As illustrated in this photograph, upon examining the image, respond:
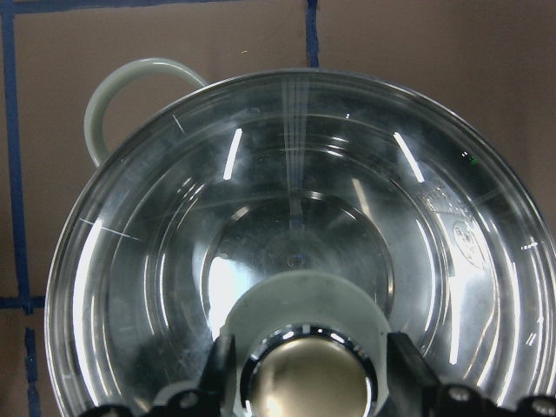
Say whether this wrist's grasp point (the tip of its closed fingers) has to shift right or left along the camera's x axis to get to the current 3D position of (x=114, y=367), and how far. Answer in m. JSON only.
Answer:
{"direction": "left", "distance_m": 0.099}

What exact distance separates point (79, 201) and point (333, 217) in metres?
0.163

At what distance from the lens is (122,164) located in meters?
0.194

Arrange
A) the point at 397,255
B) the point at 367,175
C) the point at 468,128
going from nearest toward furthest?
the point at 468,128 < the point at 367,175 < the point at 397,255

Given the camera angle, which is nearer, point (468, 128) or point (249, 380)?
point (249, 380)

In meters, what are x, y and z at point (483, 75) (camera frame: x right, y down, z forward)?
(0.155, -0.102, 0.311)

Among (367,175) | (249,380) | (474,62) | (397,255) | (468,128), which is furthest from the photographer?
(474,62)

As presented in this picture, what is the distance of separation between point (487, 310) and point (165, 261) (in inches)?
7.43

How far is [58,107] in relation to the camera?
319 millimetres

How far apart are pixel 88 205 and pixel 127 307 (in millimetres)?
65

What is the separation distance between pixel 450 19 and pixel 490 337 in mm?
238

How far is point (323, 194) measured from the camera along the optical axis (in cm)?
27.7

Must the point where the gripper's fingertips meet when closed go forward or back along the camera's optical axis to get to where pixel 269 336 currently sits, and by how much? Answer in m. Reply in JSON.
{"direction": "back", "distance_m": 0.021}

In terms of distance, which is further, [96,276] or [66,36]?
[66,36]

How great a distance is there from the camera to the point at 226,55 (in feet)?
1.033

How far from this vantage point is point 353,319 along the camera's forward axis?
145 mm

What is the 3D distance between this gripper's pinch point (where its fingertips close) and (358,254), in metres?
0.138

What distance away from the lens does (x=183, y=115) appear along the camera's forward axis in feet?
0.642

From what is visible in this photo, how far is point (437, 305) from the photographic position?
24.8cm

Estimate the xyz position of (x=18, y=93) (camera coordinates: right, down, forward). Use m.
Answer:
(-0.212, -0.090, 0.320)

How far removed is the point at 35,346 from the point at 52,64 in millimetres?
229

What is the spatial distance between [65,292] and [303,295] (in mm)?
118

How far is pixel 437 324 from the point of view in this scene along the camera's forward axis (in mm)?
245

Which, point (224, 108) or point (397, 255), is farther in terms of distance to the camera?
point (397, 255)

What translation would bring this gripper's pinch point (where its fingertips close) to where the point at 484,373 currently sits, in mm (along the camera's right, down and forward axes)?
(92, 26, 46)

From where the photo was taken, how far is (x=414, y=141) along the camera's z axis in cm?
20.6

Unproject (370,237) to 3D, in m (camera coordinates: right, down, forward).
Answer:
(0.062, 0.023, 0.286)
